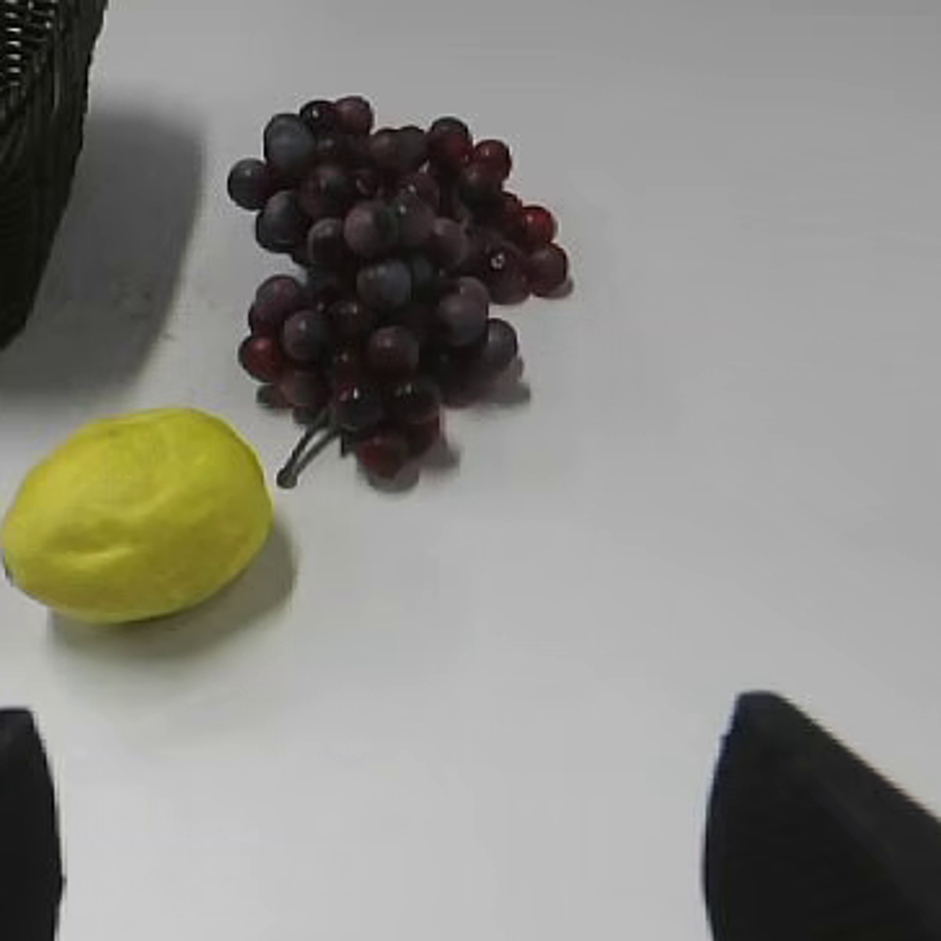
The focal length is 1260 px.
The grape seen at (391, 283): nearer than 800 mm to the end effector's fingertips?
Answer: yep
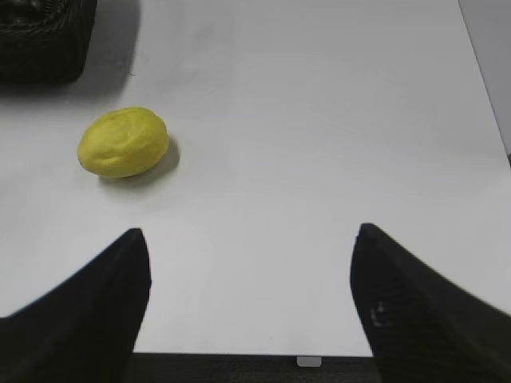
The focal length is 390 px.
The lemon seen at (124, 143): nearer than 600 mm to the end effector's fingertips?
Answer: yep
